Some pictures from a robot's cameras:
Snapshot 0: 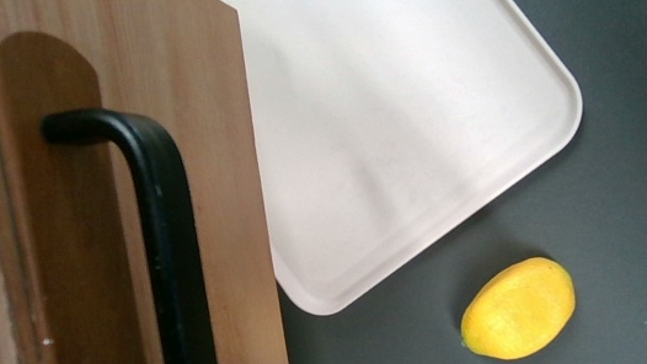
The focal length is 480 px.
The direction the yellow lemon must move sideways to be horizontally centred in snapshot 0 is left.
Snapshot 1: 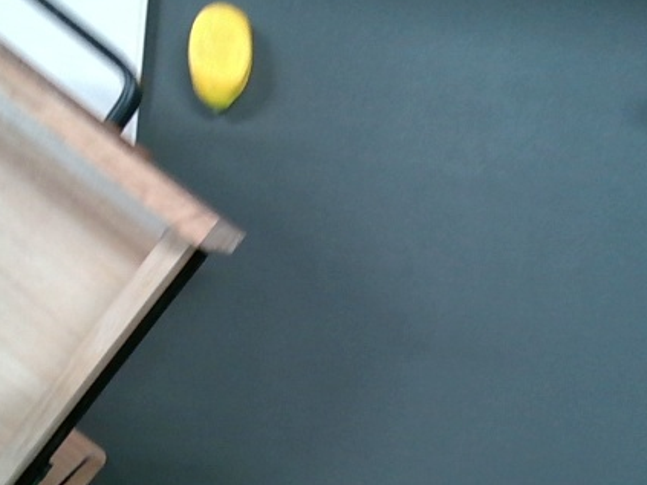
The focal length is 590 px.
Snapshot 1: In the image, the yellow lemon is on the left.
